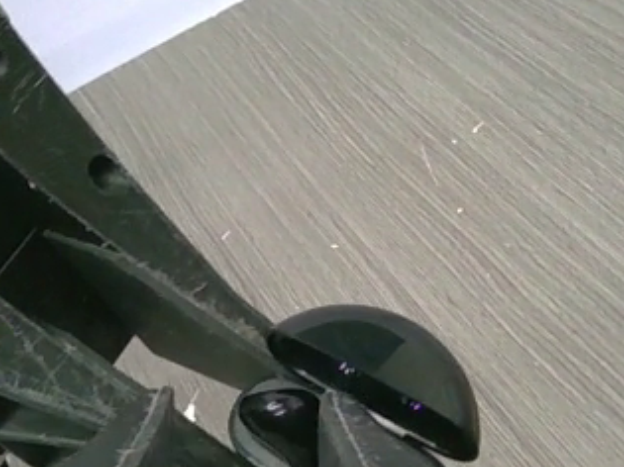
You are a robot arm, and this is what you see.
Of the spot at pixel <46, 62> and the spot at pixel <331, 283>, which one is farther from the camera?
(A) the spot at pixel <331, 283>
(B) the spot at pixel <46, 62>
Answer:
B
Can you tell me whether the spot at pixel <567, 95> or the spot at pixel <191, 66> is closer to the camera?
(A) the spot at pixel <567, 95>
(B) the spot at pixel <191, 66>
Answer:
A
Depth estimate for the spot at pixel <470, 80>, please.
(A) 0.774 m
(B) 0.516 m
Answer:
B
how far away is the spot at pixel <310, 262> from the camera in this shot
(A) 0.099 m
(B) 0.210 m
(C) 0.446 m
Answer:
C
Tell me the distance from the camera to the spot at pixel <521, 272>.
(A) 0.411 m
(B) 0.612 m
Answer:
A
